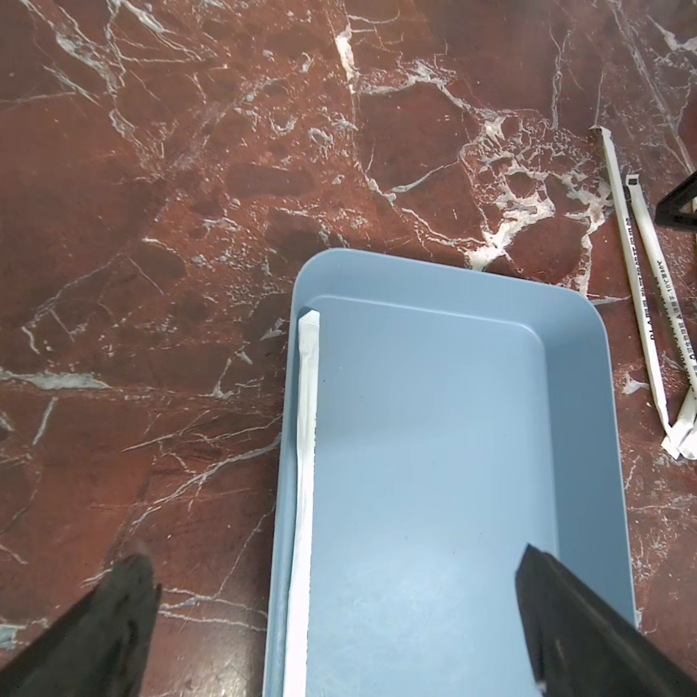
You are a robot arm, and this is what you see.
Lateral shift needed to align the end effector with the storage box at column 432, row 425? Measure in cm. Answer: 5.5 cm right
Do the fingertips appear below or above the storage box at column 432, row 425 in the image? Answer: below
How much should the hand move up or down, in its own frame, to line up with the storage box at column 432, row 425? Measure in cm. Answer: 5.3 cm down
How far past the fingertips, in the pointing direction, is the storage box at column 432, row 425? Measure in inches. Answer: 4.8 in
